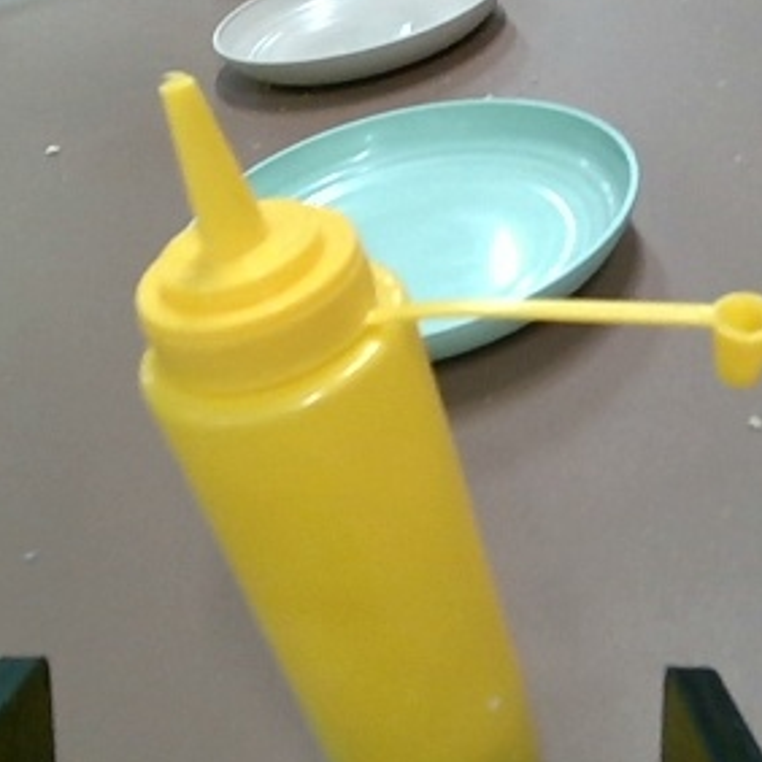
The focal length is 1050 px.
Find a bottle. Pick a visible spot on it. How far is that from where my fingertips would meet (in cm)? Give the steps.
Where the fingertips would meet: at (367, 688), depth ≈ 16.4 cm
Bottle: at (336, 549), depth ≈ 17.9 cm
Ahead = object depth - fingertip depth = 17.9 - 16.4 = 1.5 cm
Right of the fingertips ≈ -0.6 cm
Down from the fingertips ≈ -1.8 cm
Distance = sqrt(ahead^2 + right^2 + down^2) = sqrt(1.5^2 + (-0.6)^2 + (-1.8)^2) = 2.4 cm
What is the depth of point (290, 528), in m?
0.175
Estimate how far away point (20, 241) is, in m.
0.559
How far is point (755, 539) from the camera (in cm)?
29.1
